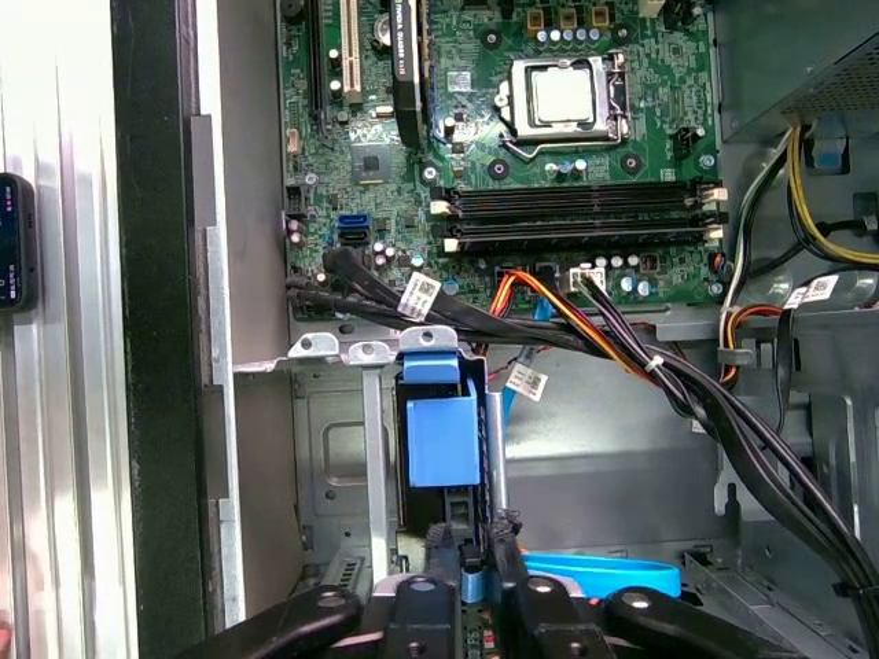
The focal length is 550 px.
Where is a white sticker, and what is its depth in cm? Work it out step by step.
Pixel: (422, 288)
Edge pixels: (409, 317), (428, 277)
Size in pixels = √((428 − 409)² + (317 − 277)²) = 44 px
Actual size ≈ 1.9 cm
Distance from the camera = focal length × actual size ÷ size in pixels = 550 × 1.9 ÷ 44 = 23.8 cm
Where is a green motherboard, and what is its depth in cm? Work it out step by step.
Pixel: (349, 165)
Edge pixels: (286, 153), (716, 153)
Size in pixels = 716 − 286 = 430 px
Actual size ≈ 24.2 cm
Distance from the camera = focal length × actual size ÷ size in pixels = 550 × 24.2 ÷ 430 = 31.0 cm
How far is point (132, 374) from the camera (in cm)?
14.3
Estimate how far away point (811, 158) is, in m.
0.316
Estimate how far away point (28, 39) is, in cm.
32.1
